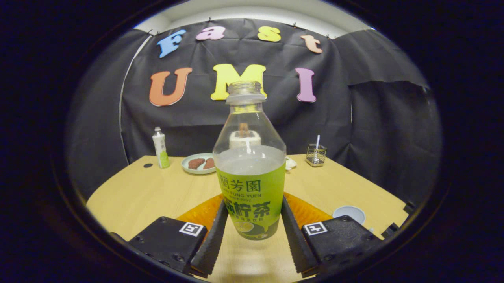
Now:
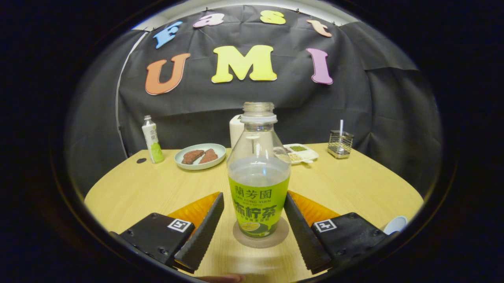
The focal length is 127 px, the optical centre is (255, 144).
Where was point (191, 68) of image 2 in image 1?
[193, 83]
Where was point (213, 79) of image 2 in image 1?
[212, 96]
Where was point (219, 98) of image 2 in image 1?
[217, 114]
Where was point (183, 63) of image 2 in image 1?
[185, 78]
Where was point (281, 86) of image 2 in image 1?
[270, 105]
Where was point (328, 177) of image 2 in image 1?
[303, 180]
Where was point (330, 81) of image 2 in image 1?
[313, 99]
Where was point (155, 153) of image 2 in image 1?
[163, 159]
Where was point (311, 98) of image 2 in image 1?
[295, 115]
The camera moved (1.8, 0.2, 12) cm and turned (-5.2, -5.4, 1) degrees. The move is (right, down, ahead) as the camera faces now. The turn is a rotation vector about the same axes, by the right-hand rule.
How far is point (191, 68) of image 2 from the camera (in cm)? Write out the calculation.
Same point in image 1: (193, 83)
Lens distortion: too large to triangulate
Estimated depth: about 48.2 cm
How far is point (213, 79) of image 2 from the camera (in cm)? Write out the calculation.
Same point in image 1: (212, 96)
Lens distortion: too large to triangulate
Estimated depth: about 51.9 cm
